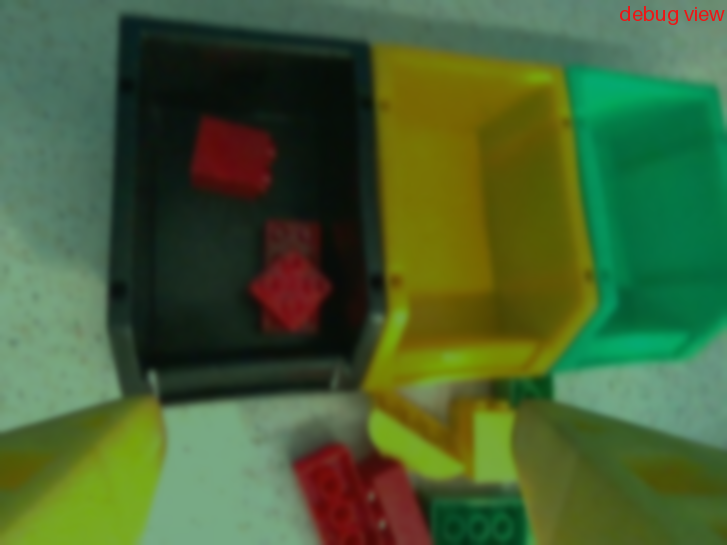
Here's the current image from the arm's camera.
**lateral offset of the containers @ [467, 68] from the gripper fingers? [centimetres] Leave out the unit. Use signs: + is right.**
+7

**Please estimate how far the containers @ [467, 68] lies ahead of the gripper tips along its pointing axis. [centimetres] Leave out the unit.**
21

